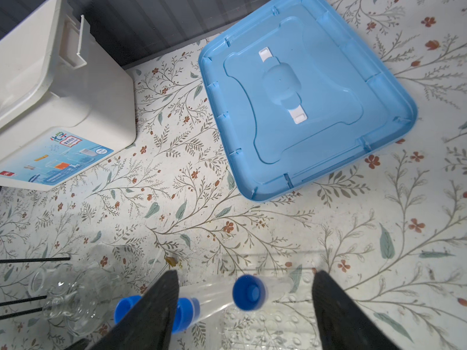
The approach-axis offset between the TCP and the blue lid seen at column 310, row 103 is 24.5 cm.
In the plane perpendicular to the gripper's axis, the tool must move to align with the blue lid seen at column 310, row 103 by 10.1 cm right and 3.6 cm up.
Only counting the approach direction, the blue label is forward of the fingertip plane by 28.0 cm.
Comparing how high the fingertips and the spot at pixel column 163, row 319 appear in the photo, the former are higher.
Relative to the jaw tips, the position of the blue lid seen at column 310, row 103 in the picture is higher.
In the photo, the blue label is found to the left of the gripper.
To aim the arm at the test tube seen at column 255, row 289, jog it 0.6 cm right and 1.8 cm down.
